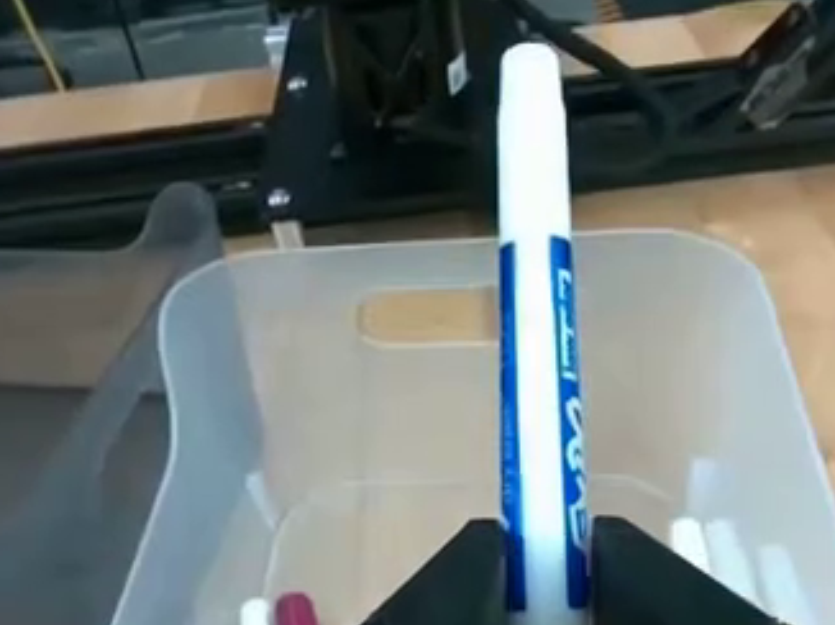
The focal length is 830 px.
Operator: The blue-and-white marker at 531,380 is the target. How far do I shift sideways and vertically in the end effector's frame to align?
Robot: Left: 3 mm / up: 22 mm.
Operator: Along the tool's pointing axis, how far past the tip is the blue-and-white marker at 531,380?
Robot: 8 mm.
